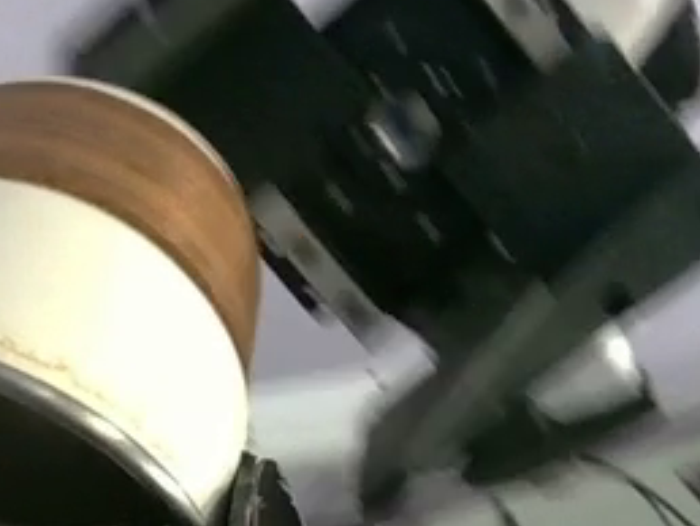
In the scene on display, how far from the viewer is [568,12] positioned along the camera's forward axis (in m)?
0.269

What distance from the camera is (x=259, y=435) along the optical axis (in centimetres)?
58.0

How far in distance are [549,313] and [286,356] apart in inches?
26.17

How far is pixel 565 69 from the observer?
10.19 inches

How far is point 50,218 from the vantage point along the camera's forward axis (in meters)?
0.135

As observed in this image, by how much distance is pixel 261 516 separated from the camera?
119 millimetres

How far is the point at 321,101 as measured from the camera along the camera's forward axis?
0.857 ft

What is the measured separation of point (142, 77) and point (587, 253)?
118 mm

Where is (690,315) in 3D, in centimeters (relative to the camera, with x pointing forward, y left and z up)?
(91.8, -28.7, -4.6)

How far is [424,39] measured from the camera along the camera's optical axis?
27.4 centimetres

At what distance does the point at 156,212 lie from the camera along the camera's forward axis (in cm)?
14.9

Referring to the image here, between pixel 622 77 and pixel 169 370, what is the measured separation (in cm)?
16.6

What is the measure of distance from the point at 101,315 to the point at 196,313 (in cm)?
2.0

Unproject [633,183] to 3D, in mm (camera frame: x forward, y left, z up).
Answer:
(262, -68, 19)

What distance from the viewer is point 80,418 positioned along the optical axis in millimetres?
111

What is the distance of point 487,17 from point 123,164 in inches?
5.61

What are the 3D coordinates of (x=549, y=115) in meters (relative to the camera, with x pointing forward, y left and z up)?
(0.261, -0.047, 0.035)

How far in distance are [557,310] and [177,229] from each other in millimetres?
112
